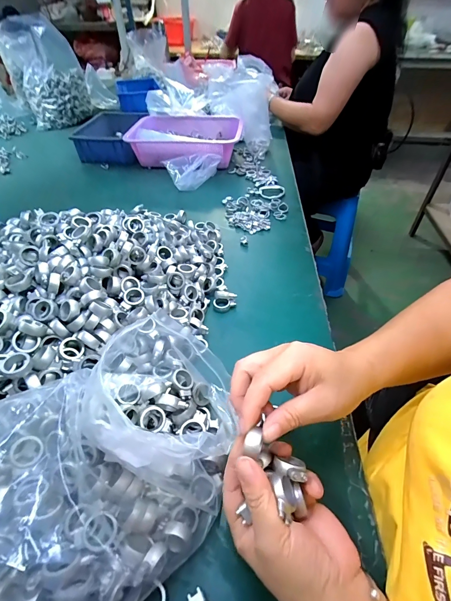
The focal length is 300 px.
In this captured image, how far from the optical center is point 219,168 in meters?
0.821

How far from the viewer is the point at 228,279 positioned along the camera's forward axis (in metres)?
0.500

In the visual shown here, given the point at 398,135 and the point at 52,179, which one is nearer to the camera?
the point at 52,179

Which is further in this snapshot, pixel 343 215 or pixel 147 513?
pixel 343 215

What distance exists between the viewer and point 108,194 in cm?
78.3

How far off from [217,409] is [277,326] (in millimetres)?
166

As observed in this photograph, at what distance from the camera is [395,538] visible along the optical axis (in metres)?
0.227

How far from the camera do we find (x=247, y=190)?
71.2cm

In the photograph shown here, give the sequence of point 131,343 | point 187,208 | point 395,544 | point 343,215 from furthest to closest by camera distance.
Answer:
point 343,215 → point 187,208 → point 131,343 → point 395,544

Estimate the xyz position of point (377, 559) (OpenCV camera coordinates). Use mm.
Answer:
(127, 217, 253)

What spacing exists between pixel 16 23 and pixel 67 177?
62.8 centimetres

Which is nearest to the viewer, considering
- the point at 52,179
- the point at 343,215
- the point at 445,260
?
the point at 52,179

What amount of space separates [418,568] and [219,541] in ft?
0.500

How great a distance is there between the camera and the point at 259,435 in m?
0.230

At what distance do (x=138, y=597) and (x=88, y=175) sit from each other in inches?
35.44

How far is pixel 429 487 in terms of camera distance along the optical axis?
20.5 cm

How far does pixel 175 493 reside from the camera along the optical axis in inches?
10.42

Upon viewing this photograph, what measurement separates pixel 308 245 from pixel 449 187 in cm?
175.5

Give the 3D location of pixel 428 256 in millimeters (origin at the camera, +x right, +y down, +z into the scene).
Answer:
(1048, -226, 1553)

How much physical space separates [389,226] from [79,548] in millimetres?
1887

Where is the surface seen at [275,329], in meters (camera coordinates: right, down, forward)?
(0.072, 0.042, 0.436)

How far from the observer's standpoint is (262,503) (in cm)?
20.4
